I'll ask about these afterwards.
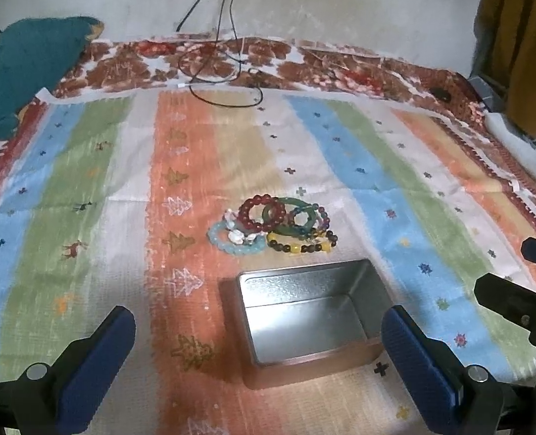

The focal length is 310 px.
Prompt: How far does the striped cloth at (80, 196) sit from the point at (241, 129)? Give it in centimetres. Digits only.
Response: 33.1

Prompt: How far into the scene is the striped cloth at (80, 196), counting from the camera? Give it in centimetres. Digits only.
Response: 38.8

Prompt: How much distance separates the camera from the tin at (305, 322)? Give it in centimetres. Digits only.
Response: 30.9

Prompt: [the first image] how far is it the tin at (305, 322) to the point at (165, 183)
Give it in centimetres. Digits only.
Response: 28.0

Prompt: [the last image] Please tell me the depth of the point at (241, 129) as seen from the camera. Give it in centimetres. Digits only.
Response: 58.7

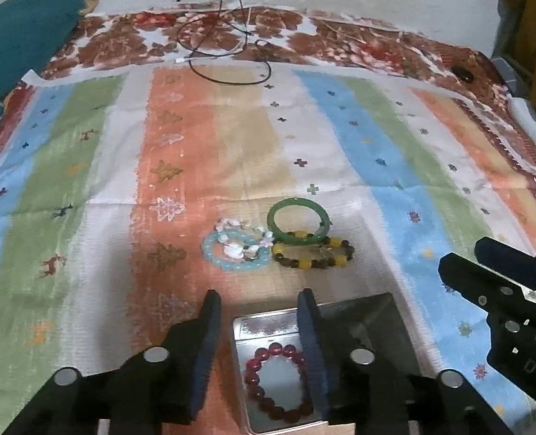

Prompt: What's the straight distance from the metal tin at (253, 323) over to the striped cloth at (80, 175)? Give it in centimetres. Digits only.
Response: 31.6

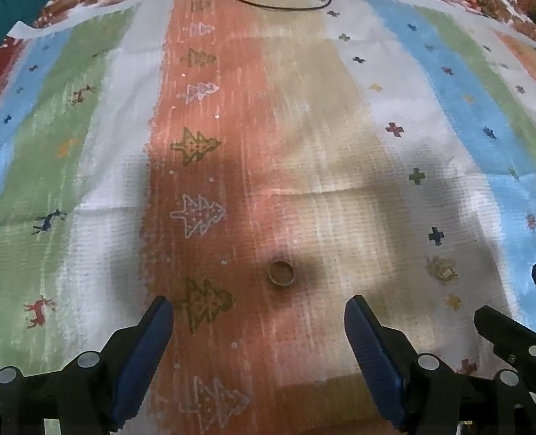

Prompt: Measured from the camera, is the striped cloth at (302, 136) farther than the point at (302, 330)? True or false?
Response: true

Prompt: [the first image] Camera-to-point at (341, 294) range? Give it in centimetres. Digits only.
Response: 33.2

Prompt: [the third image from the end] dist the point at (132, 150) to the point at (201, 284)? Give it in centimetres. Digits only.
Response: 30.2

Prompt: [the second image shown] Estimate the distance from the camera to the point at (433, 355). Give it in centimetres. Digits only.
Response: 26.8

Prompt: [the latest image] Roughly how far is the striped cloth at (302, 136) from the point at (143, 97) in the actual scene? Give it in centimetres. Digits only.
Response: 16.5

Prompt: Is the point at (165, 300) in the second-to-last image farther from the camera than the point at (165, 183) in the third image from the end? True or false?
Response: false

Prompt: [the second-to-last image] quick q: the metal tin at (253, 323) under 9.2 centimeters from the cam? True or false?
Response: false

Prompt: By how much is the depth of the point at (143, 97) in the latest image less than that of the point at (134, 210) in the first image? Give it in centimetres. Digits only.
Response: 10.9

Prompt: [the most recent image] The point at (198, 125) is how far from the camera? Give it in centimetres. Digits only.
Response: 26.1

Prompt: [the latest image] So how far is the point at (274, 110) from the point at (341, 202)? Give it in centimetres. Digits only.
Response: 11.0

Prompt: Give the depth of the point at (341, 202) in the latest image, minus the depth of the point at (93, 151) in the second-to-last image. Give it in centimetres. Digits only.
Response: -15.8

